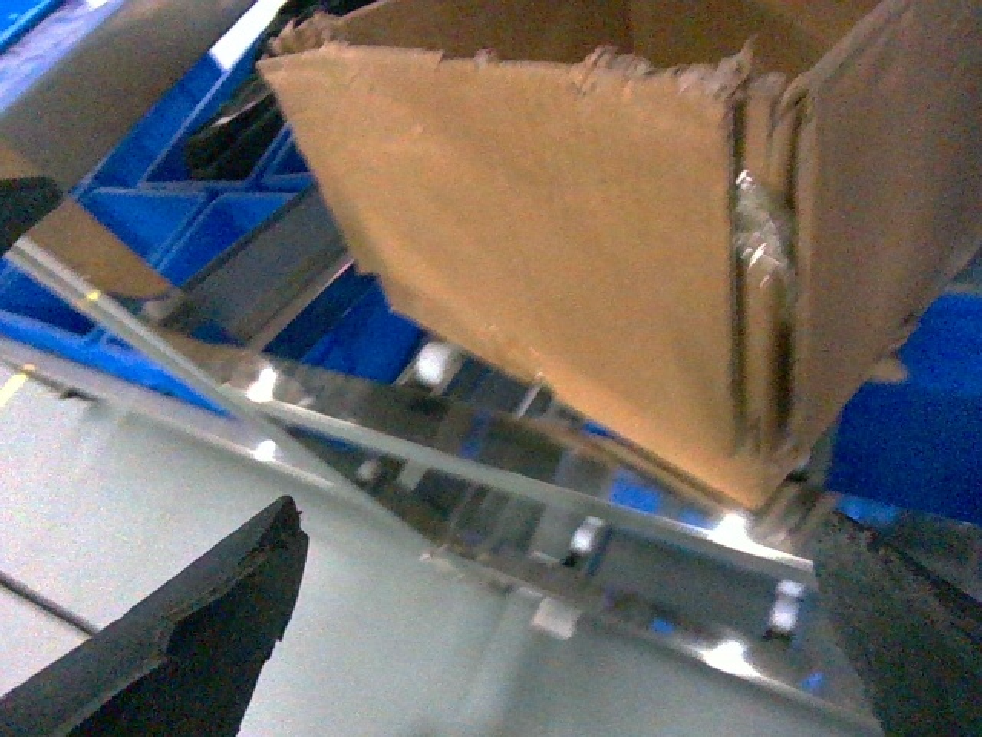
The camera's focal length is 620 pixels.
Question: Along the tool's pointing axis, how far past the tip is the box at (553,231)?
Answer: 0.149 meters

